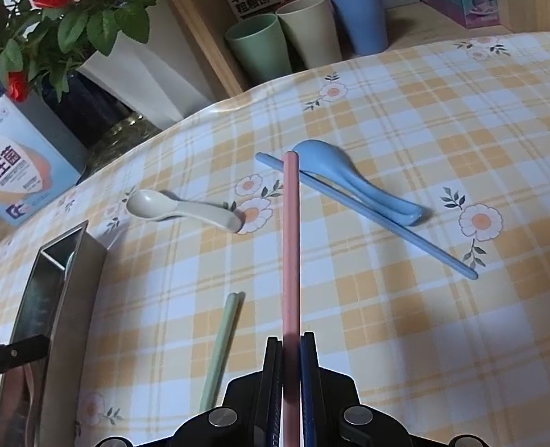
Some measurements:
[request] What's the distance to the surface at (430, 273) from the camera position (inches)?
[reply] That's 7.7 inches.
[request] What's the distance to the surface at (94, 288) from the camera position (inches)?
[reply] That's 12.3 inches.
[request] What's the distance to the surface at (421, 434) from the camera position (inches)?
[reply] That's 5.5 inches.
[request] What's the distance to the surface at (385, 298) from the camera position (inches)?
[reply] That's 7.8 inches.
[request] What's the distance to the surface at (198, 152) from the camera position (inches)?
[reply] That's 15.5 inches.
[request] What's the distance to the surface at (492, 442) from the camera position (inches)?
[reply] That's 4.8 inches.
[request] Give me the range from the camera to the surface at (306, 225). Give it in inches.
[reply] About 10.2 inches from the camera.
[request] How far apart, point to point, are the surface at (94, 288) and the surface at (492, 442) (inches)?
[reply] My estimate is 13.7 inches.
